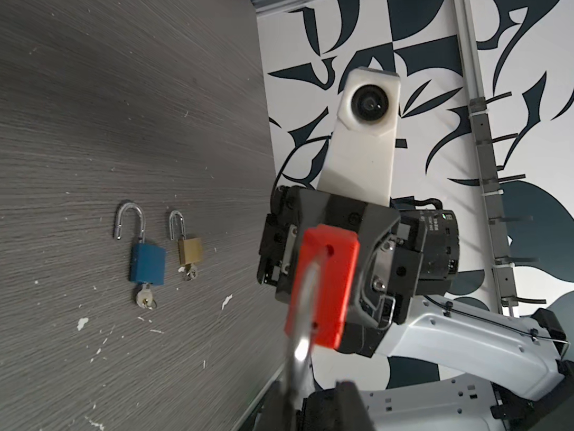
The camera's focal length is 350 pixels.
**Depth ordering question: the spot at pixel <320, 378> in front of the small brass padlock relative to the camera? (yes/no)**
No.

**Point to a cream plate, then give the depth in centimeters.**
Not in view.

